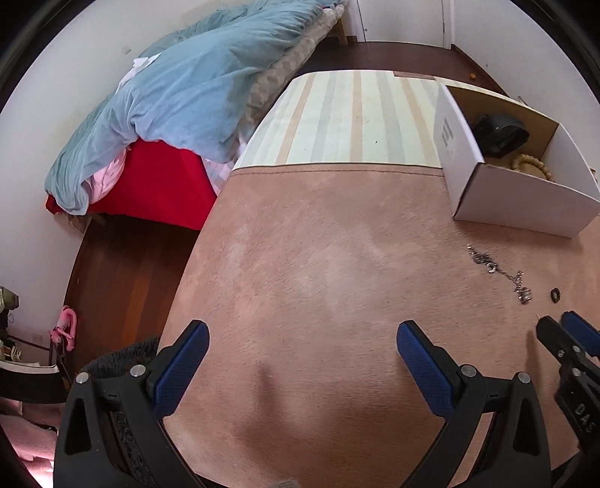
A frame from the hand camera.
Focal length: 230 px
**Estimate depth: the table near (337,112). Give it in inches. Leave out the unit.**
10.2

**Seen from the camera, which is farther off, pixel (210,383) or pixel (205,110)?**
pixel (205,110)

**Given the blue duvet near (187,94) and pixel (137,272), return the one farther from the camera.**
pixel (137,272)

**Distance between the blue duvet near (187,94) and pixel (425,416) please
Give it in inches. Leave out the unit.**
17.5

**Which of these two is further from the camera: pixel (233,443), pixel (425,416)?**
pixel (233,443)

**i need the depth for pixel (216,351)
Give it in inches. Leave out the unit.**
6.8

